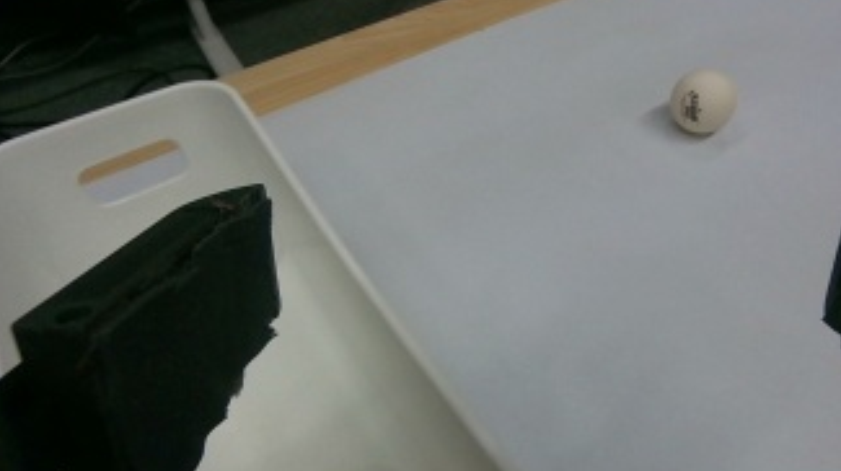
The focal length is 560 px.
breadth of the ball: 0.040m
